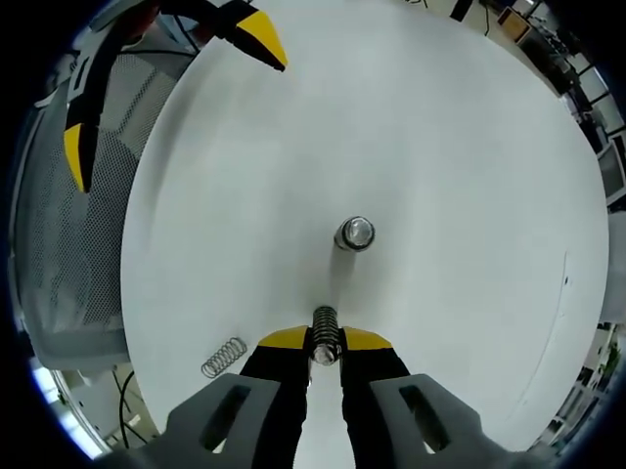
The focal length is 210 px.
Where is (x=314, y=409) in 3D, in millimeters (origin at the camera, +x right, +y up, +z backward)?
(-6, -148, -135)

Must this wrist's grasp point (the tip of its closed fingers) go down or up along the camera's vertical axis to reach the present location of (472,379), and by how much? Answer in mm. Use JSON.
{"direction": "down", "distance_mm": 82}

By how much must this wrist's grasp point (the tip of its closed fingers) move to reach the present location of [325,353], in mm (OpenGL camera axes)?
(-2, 7, 37)

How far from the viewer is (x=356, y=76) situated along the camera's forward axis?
148 mm

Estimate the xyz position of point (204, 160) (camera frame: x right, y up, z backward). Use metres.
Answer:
(-0.099, 0.067, -0.147)

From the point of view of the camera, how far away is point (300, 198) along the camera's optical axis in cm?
14.3

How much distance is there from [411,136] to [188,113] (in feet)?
0.704

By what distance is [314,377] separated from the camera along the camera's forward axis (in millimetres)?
136

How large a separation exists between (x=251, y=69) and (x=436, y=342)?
308 mm

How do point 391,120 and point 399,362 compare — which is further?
point 391,120

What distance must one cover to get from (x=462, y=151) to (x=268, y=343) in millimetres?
204

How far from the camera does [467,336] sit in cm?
13.5

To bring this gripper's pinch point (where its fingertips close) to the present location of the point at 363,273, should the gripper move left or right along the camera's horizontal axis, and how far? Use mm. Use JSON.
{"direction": "right", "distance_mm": 25}

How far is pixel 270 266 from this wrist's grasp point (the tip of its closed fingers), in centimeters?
6.0

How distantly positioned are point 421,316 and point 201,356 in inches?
7.38

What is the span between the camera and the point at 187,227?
0.145 meters

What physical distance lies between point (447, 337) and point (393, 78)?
0.241 metres

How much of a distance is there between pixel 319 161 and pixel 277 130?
0.148ft

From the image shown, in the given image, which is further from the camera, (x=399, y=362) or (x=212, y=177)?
(x=212, y=177)

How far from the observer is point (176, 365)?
139mm

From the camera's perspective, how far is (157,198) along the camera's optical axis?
0.482 ft

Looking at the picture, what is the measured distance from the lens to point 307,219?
5.61 inches

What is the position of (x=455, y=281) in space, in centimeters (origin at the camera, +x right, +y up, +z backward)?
(10.6, -3.4, -13.7)

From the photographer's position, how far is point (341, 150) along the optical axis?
14.4 centimetres
